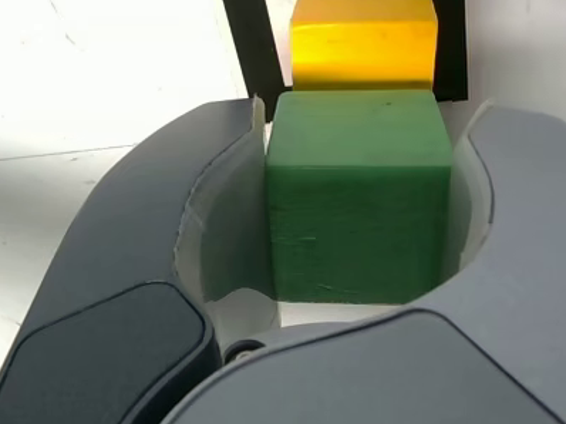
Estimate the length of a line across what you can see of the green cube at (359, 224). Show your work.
Physical size ≈ 5.3 cm
Opposite edges: (359, 91), (359, 302)
Size in the image = 302 - 91 = 211 px
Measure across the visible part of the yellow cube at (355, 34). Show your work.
Physical size ≈ 4.0 cm
Opposite edges: (290, 35), (435, 33)
Size in the image = √((435 - 290)² + (35 - 33)²) = 145 px
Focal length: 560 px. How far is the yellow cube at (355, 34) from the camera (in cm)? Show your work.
Depth = focal length × physical size / size in the image = 560 × 4.0 / 145 = 15.4 cm
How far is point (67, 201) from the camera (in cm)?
31.7
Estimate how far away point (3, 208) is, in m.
0.328
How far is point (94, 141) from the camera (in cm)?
29.0
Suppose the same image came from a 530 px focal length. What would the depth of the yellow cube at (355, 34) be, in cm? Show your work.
Depth = focal length × physical size / size in the image = 530 × 4.0 / 145 = 14.6 cm
